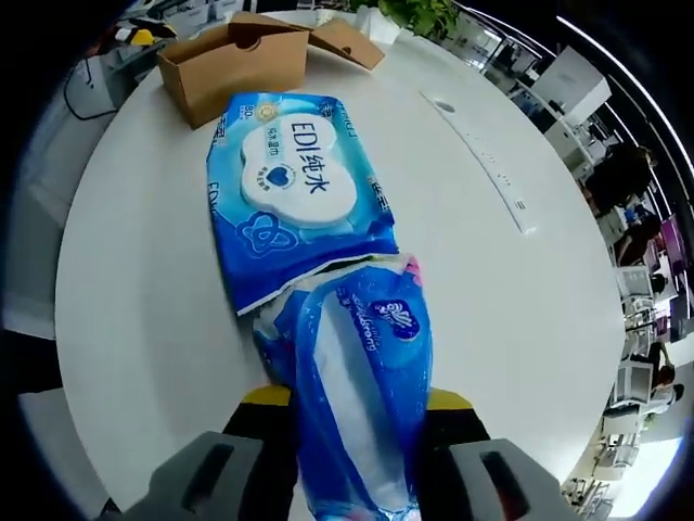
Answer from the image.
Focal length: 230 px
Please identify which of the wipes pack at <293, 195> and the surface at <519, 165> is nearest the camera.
The wipes pack at <293, 195>.

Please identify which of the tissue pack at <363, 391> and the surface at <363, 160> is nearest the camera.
The tissue pack at <363, 391>.

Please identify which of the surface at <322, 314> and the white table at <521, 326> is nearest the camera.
The surface at <322, 314>.

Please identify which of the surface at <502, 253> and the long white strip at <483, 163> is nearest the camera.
The surface at <502, 253>.

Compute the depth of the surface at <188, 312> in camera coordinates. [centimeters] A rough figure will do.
12 cm.

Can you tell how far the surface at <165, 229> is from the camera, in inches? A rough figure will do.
5 in.

